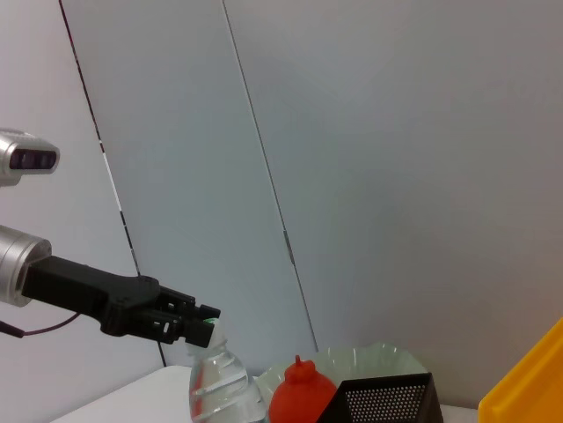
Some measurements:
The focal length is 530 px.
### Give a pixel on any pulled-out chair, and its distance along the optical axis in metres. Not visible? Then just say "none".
none

